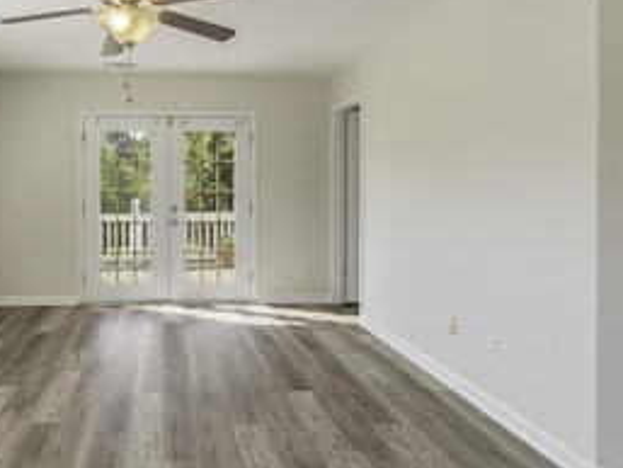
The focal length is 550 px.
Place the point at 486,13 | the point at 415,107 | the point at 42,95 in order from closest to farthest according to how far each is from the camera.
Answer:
the point at 486,13 < the point at 415,107 < the point at 42,95

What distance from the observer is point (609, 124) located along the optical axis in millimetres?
2671

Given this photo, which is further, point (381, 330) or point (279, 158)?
point (279, 158)

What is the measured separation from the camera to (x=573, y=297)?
289cm

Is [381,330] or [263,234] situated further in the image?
[263,234]

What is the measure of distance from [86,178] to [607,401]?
464cm

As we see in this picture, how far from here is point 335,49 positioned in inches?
195

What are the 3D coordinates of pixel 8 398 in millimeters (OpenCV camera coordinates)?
(-1835, 993, 3061)

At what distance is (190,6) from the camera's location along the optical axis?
137 inches

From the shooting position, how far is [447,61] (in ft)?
12.7

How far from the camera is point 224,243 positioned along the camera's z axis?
6.00 meters

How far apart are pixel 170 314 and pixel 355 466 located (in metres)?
3.08

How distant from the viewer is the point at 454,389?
3.89 meters

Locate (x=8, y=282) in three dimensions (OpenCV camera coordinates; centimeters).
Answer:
(-322, 52, 529)

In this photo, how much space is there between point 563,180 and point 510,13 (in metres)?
0.97

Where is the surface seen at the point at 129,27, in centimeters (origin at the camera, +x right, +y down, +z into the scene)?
(-89, -100, 248)

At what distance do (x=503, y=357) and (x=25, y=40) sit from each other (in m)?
3.96

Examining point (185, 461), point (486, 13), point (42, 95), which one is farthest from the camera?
point (42, 95)

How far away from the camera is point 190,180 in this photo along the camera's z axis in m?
5.81

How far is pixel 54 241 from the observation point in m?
5.40

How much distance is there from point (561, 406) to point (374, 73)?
3.03m

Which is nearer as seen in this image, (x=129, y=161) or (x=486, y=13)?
(x=486, y=13)

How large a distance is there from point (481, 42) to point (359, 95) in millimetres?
1941
